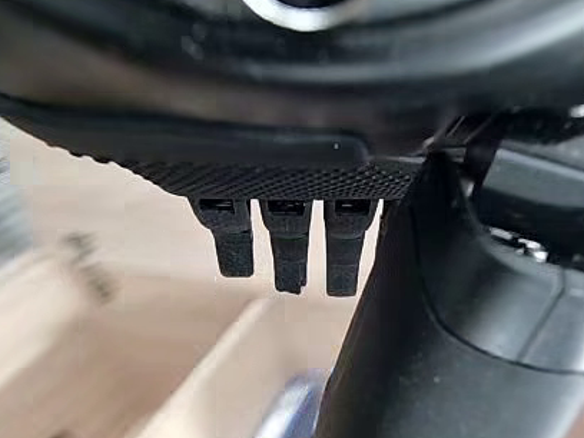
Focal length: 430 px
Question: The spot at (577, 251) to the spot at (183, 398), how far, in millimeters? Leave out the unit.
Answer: 341

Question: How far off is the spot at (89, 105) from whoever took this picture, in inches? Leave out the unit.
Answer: 2

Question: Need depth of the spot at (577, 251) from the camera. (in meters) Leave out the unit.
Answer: 0.06

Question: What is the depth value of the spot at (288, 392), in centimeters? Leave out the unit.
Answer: 44

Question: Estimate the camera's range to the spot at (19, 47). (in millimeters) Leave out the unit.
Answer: 54

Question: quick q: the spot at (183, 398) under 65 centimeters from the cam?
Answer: yes

